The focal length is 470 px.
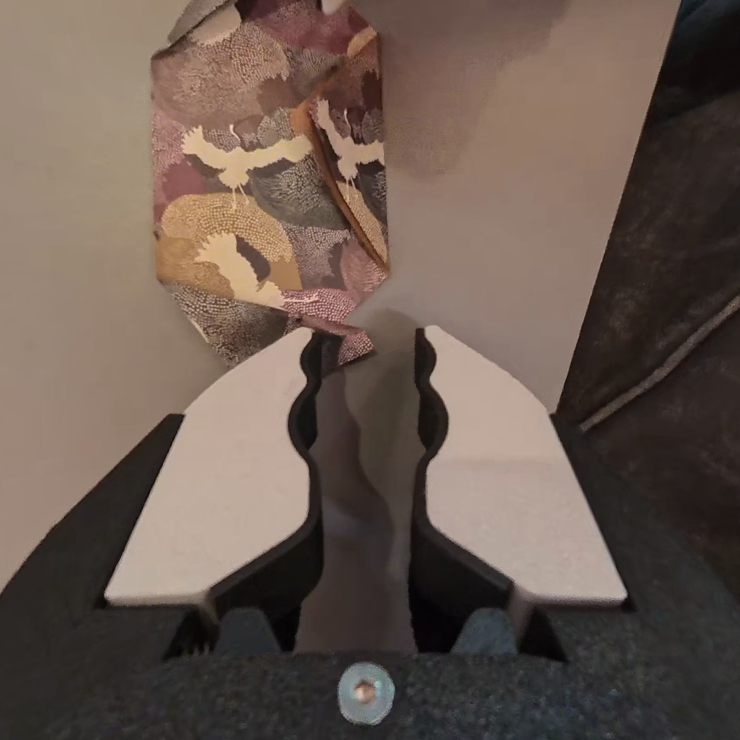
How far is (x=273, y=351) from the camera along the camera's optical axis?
114 millimetres

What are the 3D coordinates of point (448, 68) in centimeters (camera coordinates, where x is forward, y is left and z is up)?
(15.2, -2.6, 10.0)

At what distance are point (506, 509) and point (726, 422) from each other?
0.143 metres

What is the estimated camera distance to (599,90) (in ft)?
0.516

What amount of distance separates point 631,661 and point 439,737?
0.085 ft

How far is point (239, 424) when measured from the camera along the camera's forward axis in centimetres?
9.1

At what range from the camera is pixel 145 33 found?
14.3 cm

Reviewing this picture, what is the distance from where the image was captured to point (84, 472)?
5.63 inches

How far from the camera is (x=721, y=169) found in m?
0.189

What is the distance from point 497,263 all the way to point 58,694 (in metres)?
0.147

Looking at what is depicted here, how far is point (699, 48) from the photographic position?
231 millimetres

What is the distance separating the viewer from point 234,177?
14.6 cm

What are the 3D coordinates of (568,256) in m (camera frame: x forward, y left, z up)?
(0.157, -0.067, 0.039)

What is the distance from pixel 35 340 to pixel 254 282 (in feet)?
0.220

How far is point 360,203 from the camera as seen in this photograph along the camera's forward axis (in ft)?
0.493

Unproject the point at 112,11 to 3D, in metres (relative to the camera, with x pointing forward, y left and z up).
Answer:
(0.142, 0.078, 0.109)
